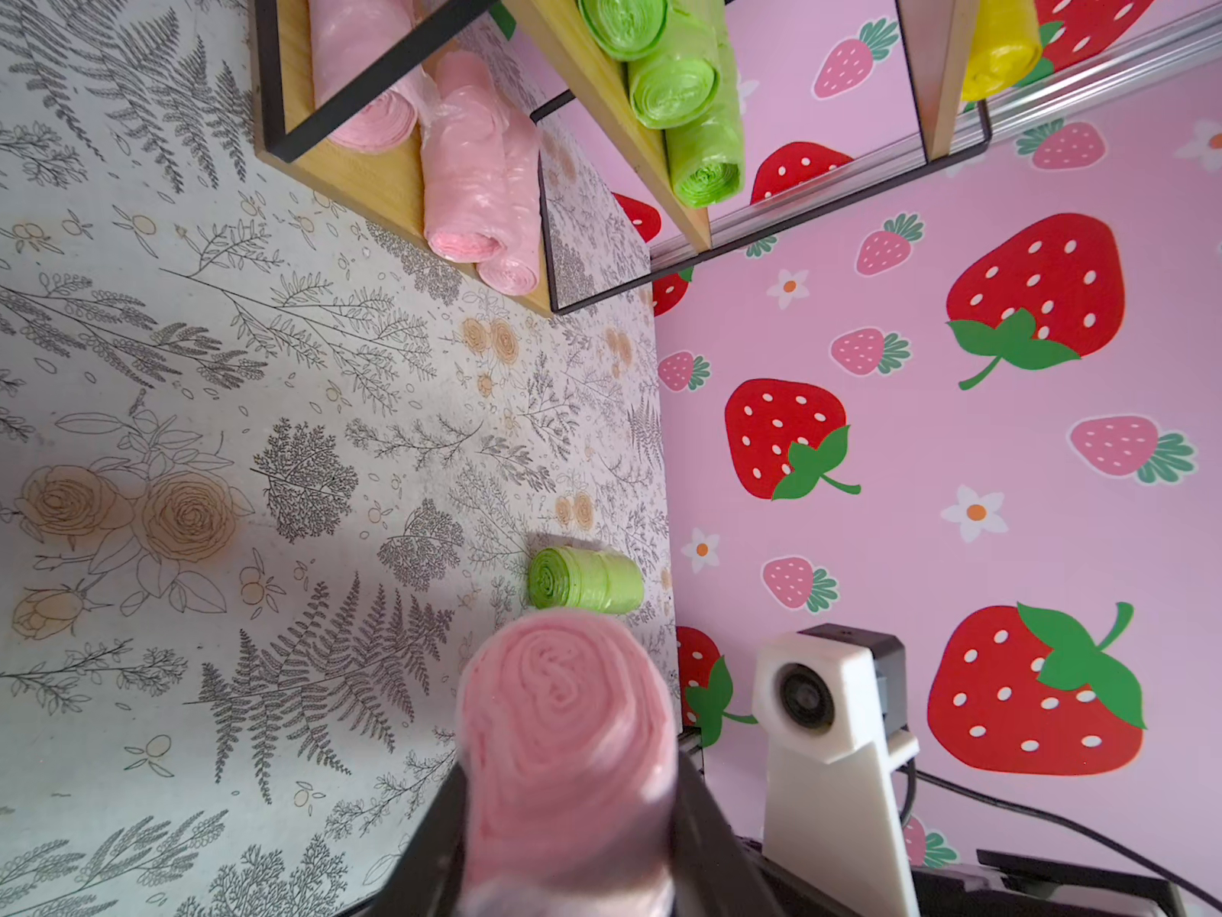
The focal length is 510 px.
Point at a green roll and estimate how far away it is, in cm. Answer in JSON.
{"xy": [577, 578], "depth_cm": 41.7}
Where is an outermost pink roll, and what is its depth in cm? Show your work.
Position in the image: (566, 724)
Edges: (463, 763), (676, 763)
Apparent size = 676 - 463 = 213 px
Physical size ≈ 3.3 cm
Distance = focal length · physical size / apparent size = 510 · 3.3 / 213 = 7.9 cm
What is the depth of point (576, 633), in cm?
9.0
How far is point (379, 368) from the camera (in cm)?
33.1
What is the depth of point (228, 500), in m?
0.24
